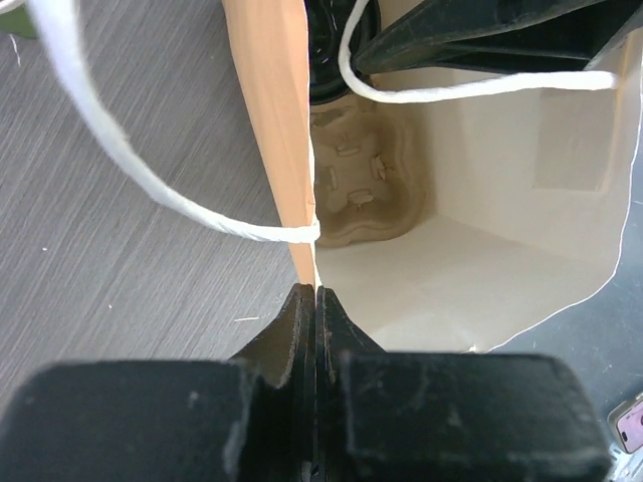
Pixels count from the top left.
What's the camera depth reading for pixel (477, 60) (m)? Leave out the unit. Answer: 0.146
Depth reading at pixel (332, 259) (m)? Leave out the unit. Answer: 0.323
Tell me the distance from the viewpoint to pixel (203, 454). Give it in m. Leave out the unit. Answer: 0.030
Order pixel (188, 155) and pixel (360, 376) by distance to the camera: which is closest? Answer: pixel (360, 376)
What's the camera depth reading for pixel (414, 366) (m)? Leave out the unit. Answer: 0.034
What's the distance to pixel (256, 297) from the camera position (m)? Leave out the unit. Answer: 0.392
